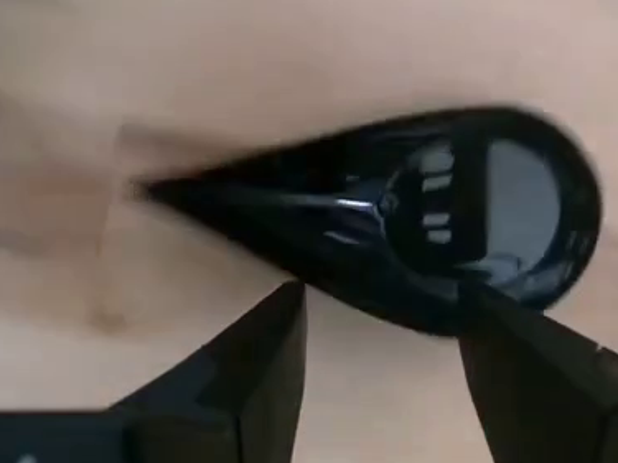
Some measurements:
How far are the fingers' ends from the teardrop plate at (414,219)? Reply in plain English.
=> The distance separating the teardrop plate at (414,219) from the fingertips is 0.020 m.
